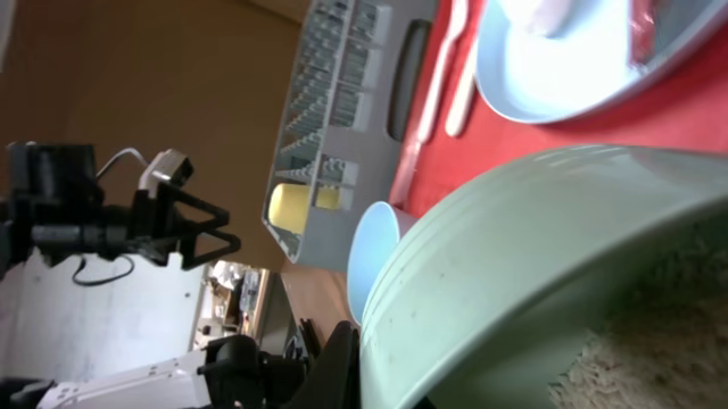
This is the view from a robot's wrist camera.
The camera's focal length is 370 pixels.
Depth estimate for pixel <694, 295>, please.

~107 millimeters

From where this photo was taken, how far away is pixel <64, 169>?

~383 millimeters

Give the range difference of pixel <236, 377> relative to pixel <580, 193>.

~394 millimeters

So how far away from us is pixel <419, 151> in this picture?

~400 millimeters

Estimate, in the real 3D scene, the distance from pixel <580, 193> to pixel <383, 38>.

~406 millimeters

